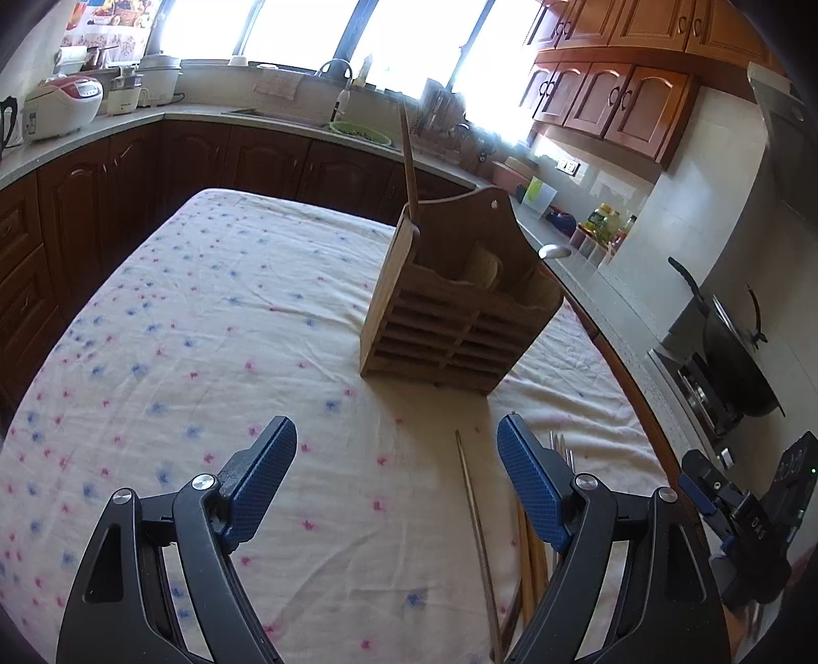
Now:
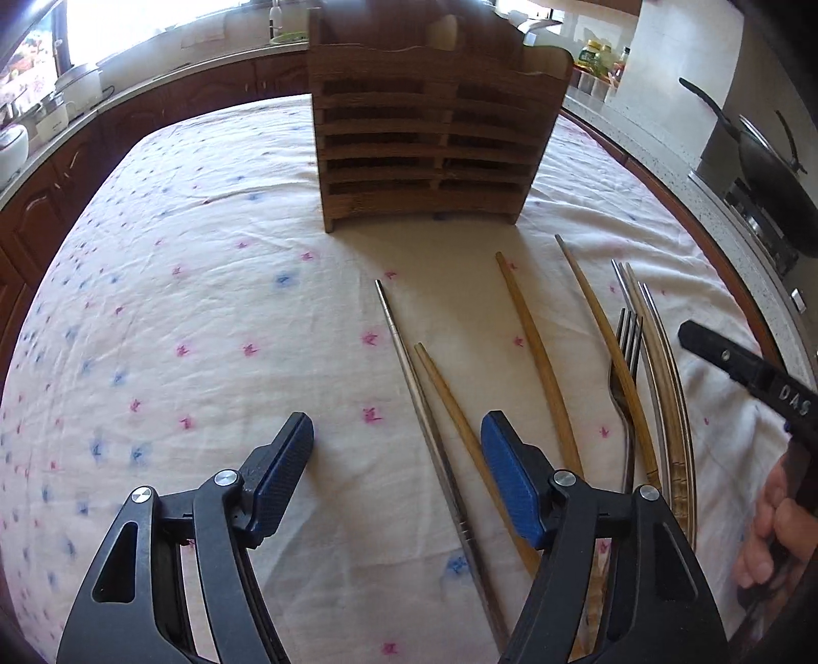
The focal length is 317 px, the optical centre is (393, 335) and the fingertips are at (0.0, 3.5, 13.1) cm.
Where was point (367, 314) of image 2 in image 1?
[382, 445]
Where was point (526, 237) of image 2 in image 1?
[491, 408]
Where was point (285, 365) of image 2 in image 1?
[328, 464]
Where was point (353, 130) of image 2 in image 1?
[406, 323]
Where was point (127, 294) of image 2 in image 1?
[202, 364]
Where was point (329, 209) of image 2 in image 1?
[369, 363]
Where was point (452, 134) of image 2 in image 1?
[465, 339]
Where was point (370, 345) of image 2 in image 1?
[381, 464]
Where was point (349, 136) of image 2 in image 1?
[402, 326]
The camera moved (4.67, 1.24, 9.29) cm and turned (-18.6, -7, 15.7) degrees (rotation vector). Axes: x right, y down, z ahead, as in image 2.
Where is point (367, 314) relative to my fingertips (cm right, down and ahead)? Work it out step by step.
Match in image 1: (382, 445)
Lens distortion: small
Without the rotation = (382, 445) rotated by (18.6, 7, -15.7) degrees = (435, 333)
Shift in x = 435 − 367 = 68 px
Pixels from centre = 435 − 393 = 42 px
Depth = (focal length × move right − pixels from centre × move ahead) / shift = (317 × 4.67 − 42 × 9.29) / 68 = (1480.39 − 390.18) / 68 = 1090.21 / 68 = 16.0 cm
Right of the camera = (x − centre x) × depth / focal length = (367 − 393) × 16.0 / 317 = -1.3 cm
Down from the camera = (y − centre y) × depth / focal length = (314 − 335) × 16.0 / 317 = -1.1 cm
Offset = (right, down, depth) − fingertips = (-1.3, -1.1, 16.0) − (0.0, 3.5, 13.1) = (-1.3, -4.6, 2.9) cm
Would the fingertips close on that exact spot? no
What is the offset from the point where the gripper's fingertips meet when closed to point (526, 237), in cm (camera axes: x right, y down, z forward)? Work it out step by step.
Match in image 1: (491, 408)
Lens distortion: too large to triangulate
Depth by eye ≈ 20.6 cm
Right of the camera ≈ 9.6 cm
Down from the camera ≈ -7.1 cm
Offset = (right, down, depth) − fingertips = (9.6, -7.1, 20.6) − (0.0, 3.5, 13.1) = (9.6, -10.6, 7.5) cm
Would the fingertips close on that exact spot? no
